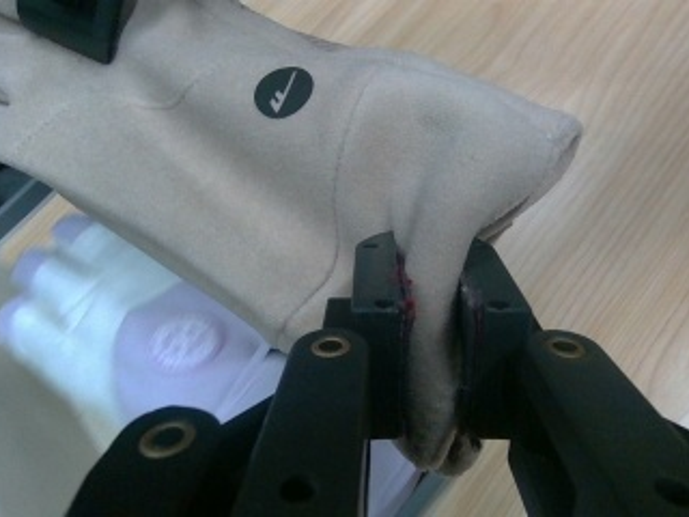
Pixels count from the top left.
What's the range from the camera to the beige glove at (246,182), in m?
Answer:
about 0.127 metres
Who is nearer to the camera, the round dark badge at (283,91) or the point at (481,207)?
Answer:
the point at (481,207)
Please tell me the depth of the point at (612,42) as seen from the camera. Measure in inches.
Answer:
about 11.3 inches
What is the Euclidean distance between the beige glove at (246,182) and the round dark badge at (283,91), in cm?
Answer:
about 2.6 centimetres
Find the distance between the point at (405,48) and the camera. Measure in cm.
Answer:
about 34.6 centimetres
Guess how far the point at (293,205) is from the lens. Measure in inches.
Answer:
about 4.8 inches
